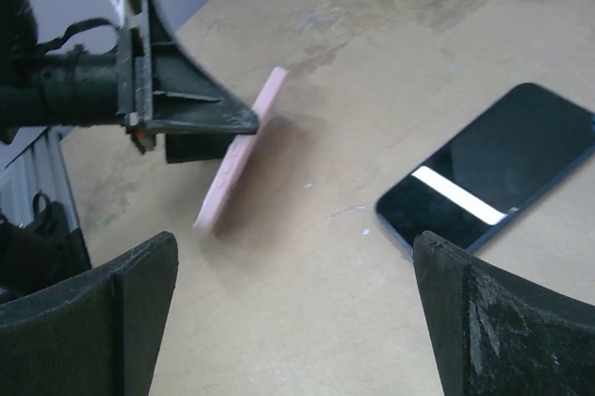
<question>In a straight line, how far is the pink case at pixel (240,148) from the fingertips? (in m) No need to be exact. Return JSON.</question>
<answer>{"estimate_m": 0.17}</answer>
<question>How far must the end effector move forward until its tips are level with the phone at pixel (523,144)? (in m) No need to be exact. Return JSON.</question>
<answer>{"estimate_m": 0.11}</answer>
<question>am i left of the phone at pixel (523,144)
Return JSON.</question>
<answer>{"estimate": true}</answer>
